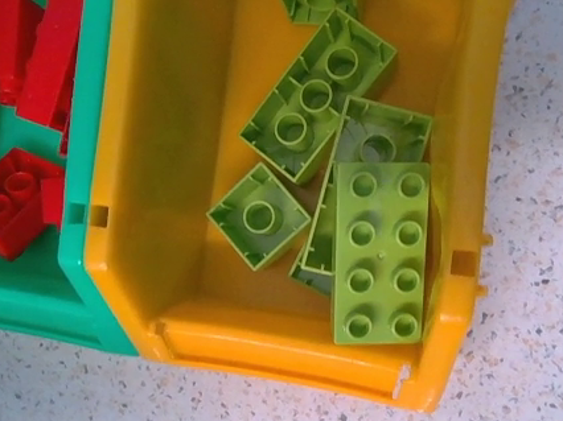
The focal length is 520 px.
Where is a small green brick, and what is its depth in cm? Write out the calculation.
Position in the image: (258, 215)
Opposite edges: (231, 242), (289, 192)
Size in the image = sqrt((289 - 231)^2 + (242 - 192)^2) = 77 px
Physical size ≈ 3.1 cm
Distance from the camera = focal length * physical size / size in the image = 520 * 3.1 / 77 = 20.9 cm
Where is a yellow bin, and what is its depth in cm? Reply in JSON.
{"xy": [205, 40], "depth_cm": 20.7}
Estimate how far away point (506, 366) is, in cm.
21.3
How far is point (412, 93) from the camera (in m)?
0.215
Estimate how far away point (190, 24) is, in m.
0.194
